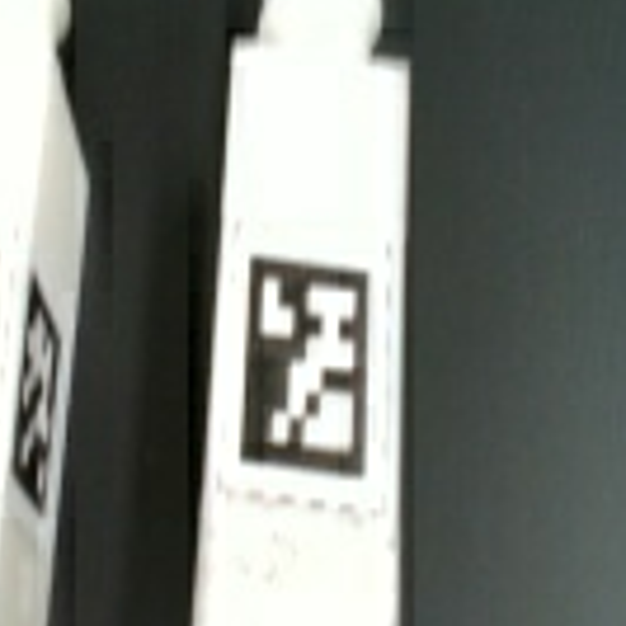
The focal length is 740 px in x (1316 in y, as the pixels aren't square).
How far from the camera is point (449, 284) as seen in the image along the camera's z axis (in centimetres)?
15.2

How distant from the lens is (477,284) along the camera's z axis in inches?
6.01

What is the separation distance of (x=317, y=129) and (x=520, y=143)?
57mm

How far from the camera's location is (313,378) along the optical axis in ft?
0.372

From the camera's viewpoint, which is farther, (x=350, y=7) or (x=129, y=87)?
(x=129, y=87)

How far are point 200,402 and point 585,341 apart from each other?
0.077m

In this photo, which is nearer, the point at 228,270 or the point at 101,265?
the point at 228,270

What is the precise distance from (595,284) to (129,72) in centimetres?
9.9

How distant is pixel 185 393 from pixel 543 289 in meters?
0.073

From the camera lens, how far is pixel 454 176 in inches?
6.19

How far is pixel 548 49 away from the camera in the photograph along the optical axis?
0.540 ft

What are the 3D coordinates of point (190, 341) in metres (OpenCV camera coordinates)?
(-0.024, 0.003, 0.146)

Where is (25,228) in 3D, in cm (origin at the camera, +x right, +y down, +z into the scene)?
(-4.5, -0.8, 11.6)

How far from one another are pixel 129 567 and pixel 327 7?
0.068 meters

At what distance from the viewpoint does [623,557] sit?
144 mm

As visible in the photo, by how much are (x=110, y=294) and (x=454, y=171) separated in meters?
0.072

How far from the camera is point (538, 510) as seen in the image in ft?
0.474

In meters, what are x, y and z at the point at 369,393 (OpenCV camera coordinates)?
(0.009, 0.007, 0.113)

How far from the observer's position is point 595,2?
6.60 inches

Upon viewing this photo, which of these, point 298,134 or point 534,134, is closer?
point 298,134

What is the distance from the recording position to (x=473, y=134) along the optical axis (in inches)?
6.28
